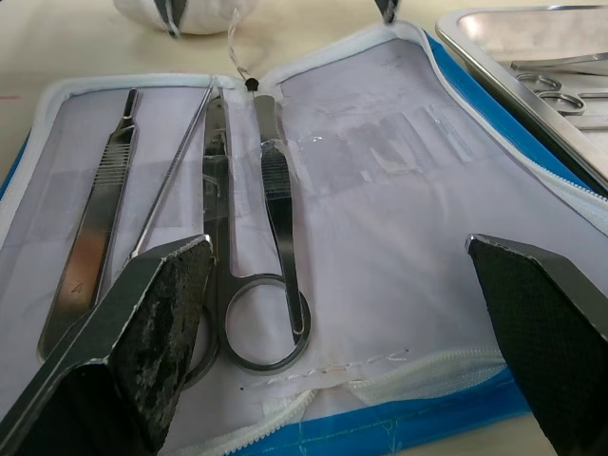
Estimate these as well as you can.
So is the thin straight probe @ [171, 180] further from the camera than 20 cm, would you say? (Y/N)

N.

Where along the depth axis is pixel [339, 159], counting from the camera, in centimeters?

Roughly 12.7 cm.

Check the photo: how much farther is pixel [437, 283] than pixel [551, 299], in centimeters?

Roughly 3.2 cm.

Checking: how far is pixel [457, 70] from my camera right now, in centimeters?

Roughly 16.0 cm.

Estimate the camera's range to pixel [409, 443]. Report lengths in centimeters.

Roughly 7.3 cm.

